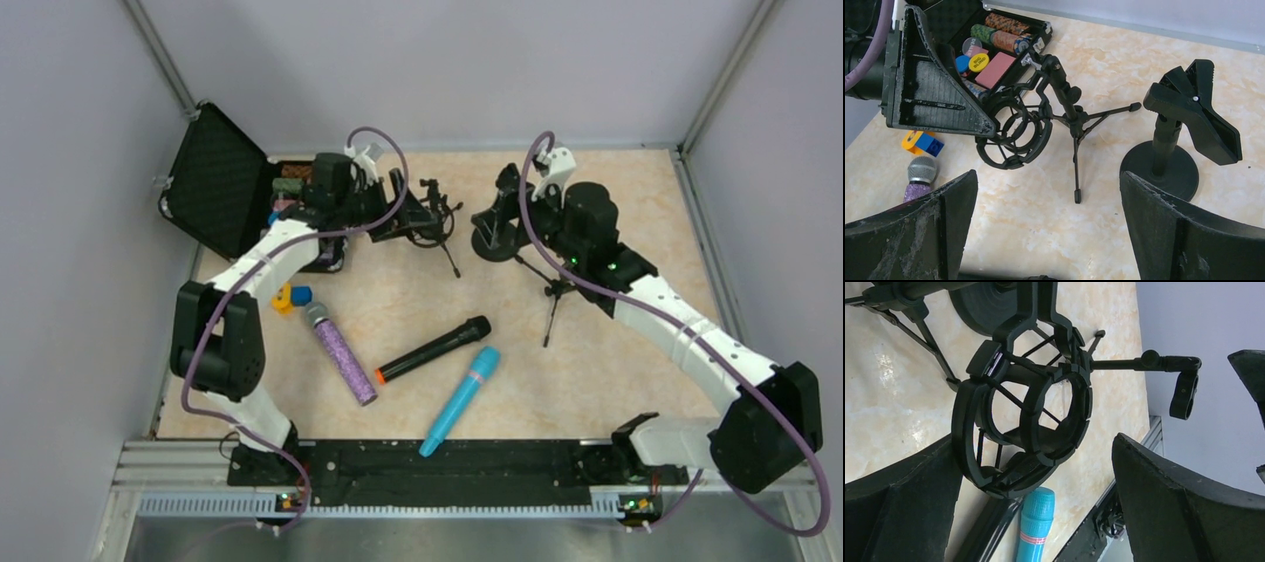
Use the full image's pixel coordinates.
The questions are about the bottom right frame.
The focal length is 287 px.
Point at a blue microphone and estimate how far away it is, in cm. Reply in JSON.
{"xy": [1036, 526], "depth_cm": 38.3}
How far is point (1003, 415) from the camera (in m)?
0.371
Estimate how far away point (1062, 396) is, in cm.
46.5
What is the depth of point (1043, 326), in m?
0.418
